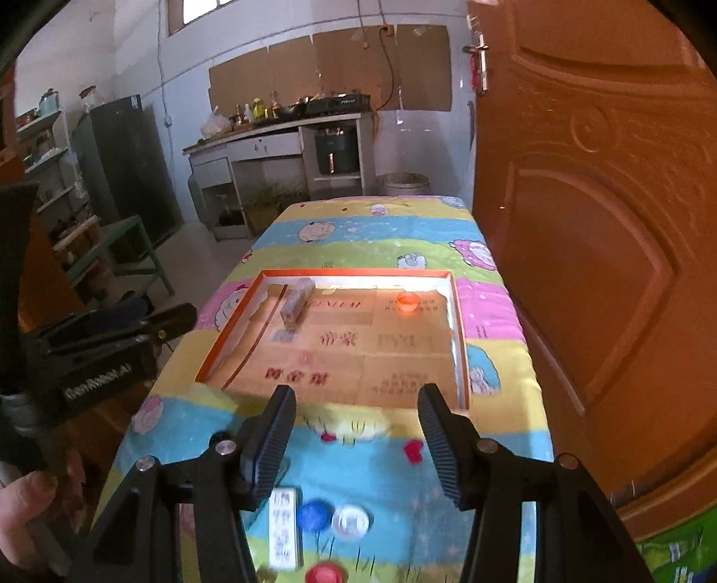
What's the depth of the orange-rimmed cardboard tray at 458,345 in this frame? Report lengths in centimetres. Digits only.

31

depth from camera for the white card box at 284,527
Report lengths in centimetres. Digits only.

17

Tell me the distance from the viewpoint to the patterned tube at 296,300. Report lengths in centimetres. Digits only.

40

How far is pixel 181,188 from where the picture was taken? Report lengths in centimetres. Digits only.

230

depth check: pixel 302,424 beyond the orange cap at 407,302?

Nope.

